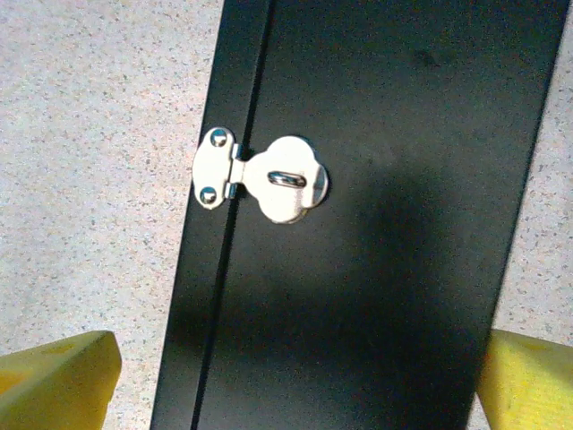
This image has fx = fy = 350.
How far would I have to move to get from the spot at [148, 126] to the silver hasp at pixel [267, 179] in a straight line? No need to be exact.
about 26 cm
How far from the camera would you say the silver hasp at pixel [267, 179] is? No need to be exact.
about 10 cm
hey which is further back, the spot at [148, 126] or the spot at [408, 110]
the spot at [148, 126]
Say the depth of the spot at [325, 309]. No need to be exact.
about 9 cm
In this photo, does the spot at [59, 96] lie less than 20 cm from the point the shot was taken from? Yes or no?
no
